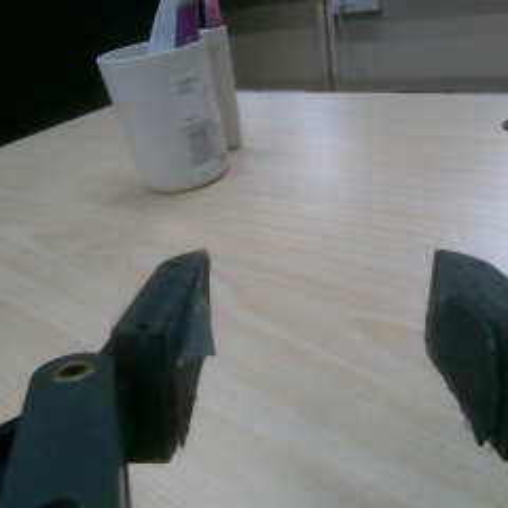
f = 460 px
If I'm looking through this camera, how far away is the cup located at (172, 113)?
Approximately 310 mm
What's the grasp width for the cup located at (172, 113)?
Approximately 68 mm
